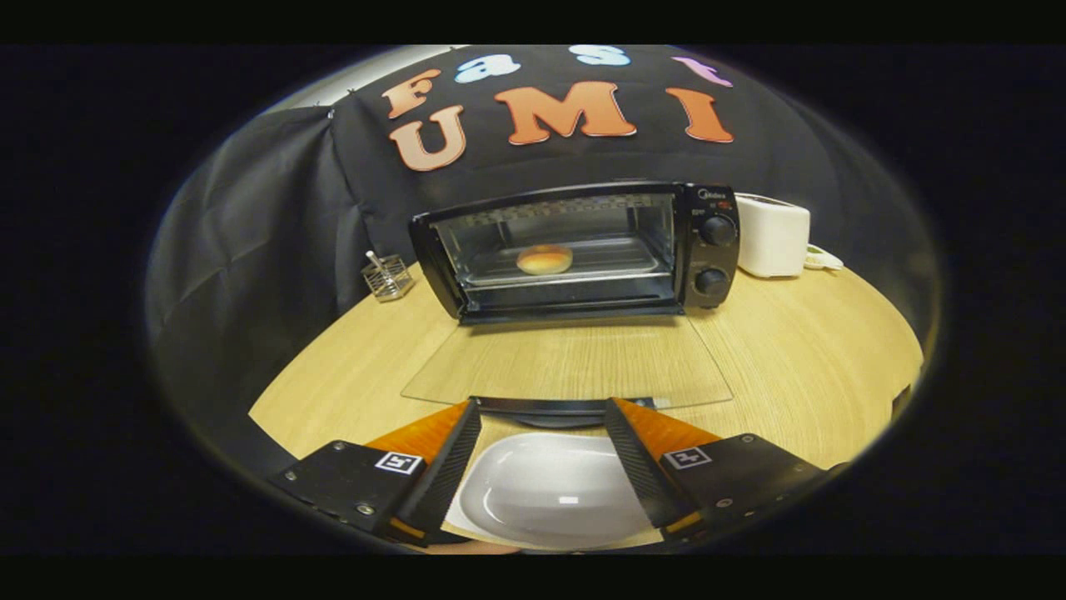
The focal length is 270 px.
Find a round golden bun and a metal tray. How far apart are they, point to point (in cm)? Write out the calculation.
Round golden bun: at (545, 259), depth ≈ 34.5 cm
Metal tray: at (617, 257), depth ≈ 36.1 cm
Gap in the image plane ≈ 10.1 cm
Depth gap = 36.1 - 34.5 = 1.6 cm
Straight-line distance = √(gap in the image plane² + depth gap²) = √(10.1² + 1.6²) = 10.2 cm
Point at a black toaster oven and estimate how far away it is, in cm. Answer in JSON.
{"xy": [704, 241], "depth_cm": 25.0}
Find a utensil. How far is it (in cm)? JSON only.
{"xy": [386, 276], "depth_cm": 60.6}
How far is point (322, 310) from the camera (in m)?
0.89
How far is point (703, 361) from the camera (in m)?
0.26
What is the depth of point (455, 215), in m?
0.30
